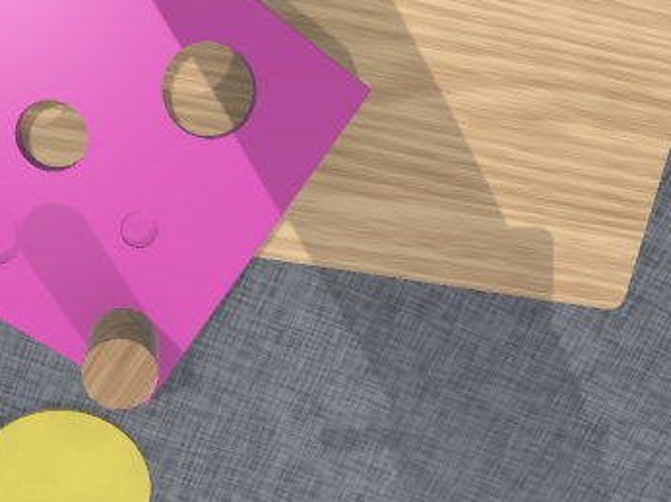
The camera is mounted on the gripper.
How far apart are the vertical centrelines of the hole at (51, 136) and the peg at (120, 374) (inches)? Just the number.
4.3

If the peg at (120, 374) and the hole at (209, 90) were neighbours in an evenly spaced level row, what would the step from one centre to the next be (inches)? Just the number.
5.3

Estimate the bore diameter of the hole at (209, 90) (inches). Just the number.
1.8

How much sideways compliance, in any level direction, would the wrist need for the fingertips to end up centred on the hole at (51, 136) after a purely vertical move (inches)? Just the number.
2.8

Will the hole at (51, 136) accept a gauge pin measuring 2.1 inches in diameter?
no

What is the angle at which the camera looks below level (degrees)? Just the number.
73

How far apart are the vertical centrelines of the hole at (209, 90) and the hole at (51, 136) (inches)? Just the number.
3.1

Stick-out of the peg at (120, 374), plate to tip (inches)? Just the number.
2.0

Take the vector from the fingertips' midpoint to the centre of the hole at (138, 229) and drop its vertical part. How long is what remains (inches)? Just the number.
1.3

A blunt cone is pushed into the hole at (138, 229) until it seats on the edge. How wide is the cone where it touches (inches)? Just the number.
0.7

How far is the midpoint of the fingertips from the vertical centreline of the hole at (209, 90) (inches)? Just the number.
1.9

